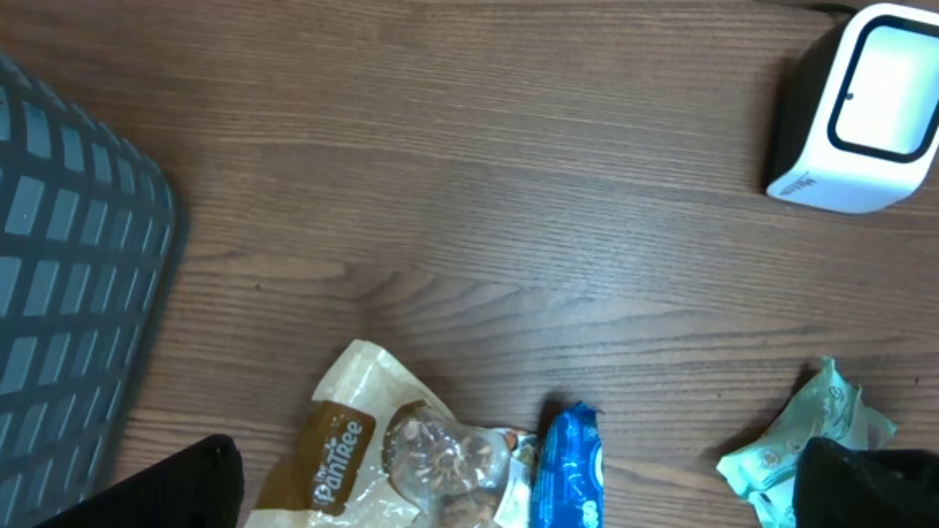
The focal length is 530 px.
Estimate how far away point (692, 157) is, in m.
0.412
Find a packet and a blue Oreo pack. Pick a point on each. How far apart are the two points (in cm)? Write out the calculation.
Packet: pixel (396, 494), depth ≈ 34.8 cm
Blue Oreo pack: pixel (568, 486), depth ≈ 34.9 cm
Gap in the image plane ≈ 11.4 cm
Depth gap = 34.9 − 34.8 = 0.1 cm
Straight-line distance = √(gap in the image plane² + depth gap²) = √(11.4² + 0.1²) = 11.4 cm
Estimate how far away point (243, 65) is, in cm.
39.8
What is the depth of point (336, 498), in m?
0.339
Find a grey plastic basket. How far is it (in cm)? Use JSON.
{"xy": [86, 213], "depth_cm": 26.9}
